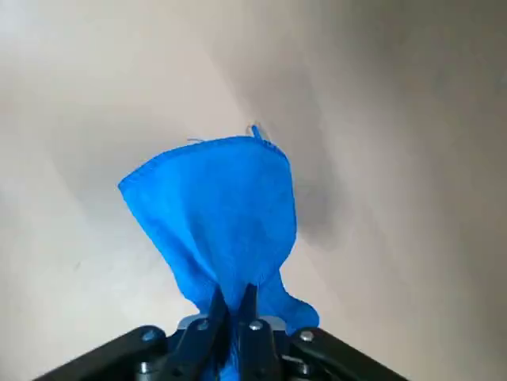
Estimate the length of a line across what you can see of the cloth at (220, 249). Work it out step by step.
True span ~ 8.6 cm
Endpoints: (197, 144), (234, 311)
Apparent span = sqrt((234 - 197)**2 + (311 - 144)**2) = 171 px
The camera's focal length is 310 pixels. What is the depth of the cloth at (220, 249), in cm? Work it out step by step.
Depth = focal length * true span / apparent span = 310 * 8.6 / 171 = 15.6 cm
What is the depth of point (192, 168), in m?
0.160
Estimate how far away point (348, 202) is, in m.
0.292
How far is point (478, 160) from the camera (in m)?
0.288
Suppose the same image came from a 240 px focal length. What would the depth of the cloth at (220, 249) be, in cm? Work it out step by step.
Depth = focal length * true span / apparent span = 240 * 8.6 / 171 = 12.1 cm
